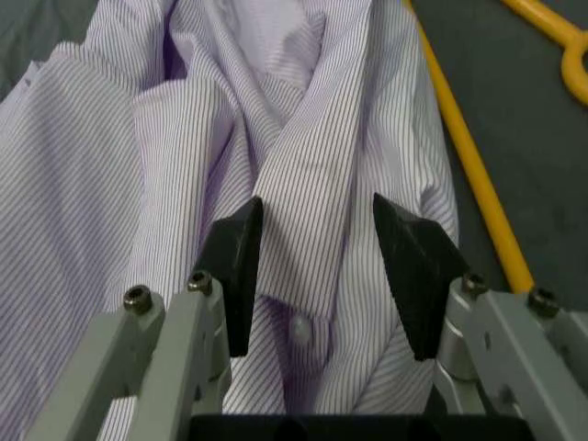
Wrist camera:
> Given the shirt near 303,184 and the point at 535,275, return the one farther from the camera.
the point at 535,275
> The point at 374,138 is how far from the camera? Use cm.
17 centimetres
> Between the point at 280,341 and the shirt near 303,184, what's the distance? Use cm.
6 centimetres
